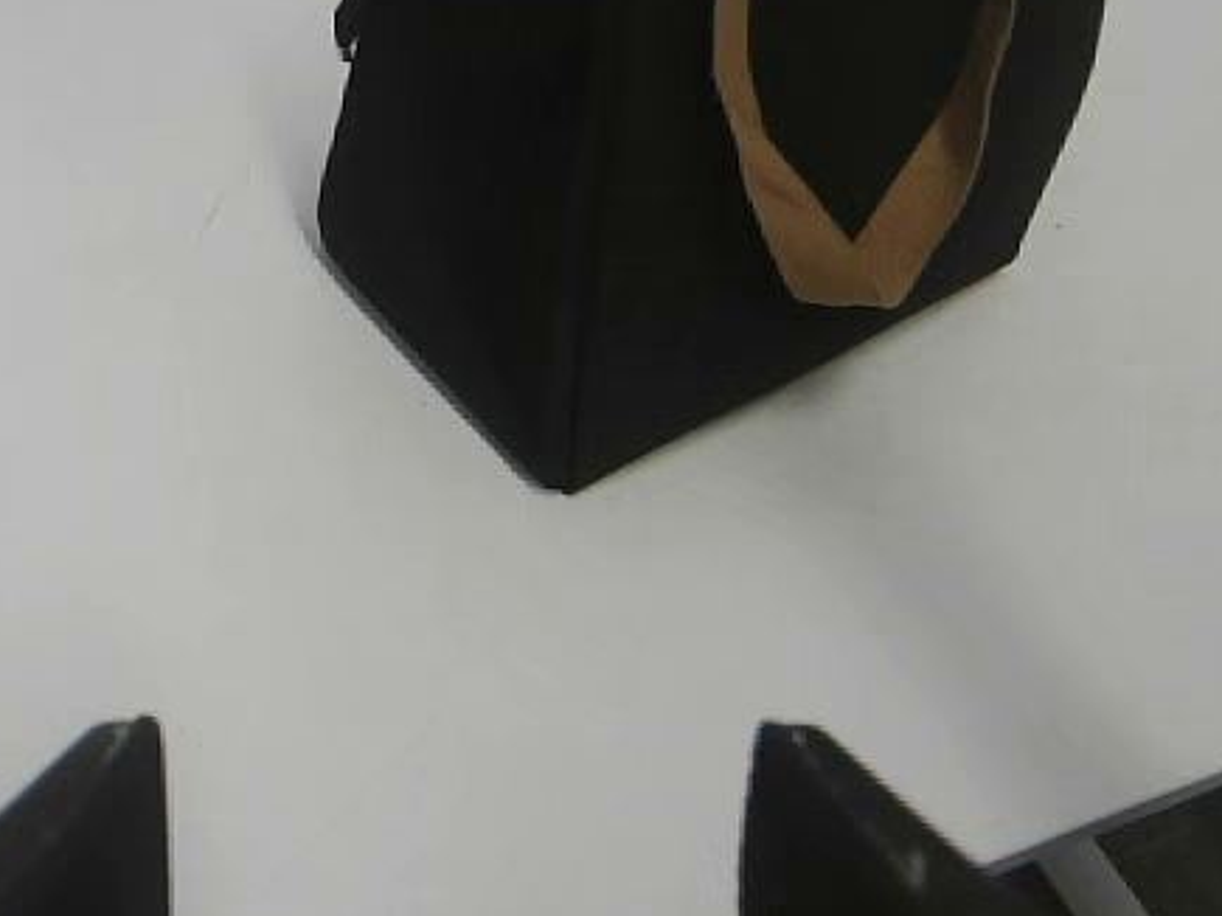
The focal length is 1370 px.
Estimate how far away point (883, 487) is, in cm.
51.8
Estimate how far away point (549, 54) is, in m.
0.400
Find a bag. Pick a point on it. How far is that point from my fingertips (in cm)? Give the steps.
Where the fingertips would meet: pixel (460, 834), depth ≈ 12.0 cm
Bag: pixel (611, 259), depth ≈ 42.7 cm
Forward = object depth - fingertip depth = 42.7 - 12.0 = 30.7 cm
Right of the fingertips ≈ 5.2 cm
Down from the fingertips ≈ -9.5 cm
Distance = √(forward² + right² + down²) = √(30.7² + 5.2² + (-9.5)²) = 32.6 cm
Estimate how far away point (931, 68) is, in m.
0.454
